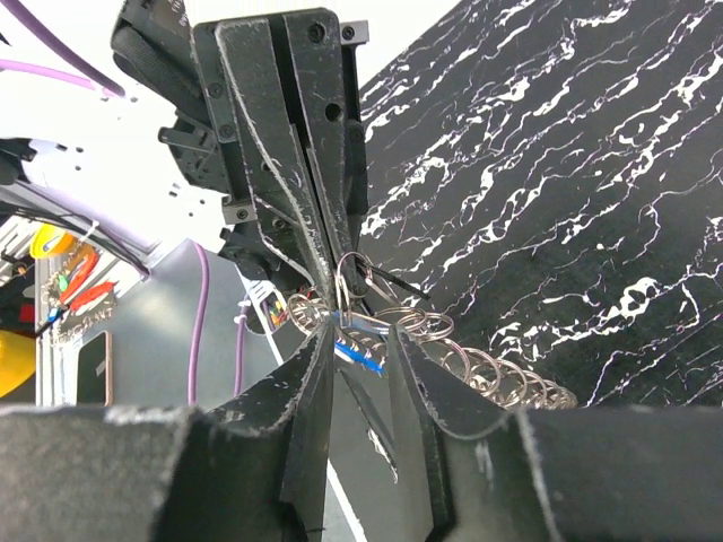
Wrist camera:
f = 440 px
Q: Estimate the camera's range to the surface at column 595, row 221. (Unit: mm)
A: 452 millimeters.
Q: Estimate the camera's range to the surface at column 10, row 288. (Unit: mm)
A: 1169 millimeters.
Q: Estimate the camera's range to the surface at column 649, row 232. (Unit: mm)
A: 424 millimeters.
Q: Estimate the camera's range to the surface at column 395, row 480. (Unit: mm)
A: 431 millimeters.
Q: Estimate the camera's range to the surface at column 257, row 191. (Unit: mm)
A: 215 millimeters.
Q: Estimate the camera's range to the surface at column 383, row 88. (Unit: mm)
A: 704 millimeters.
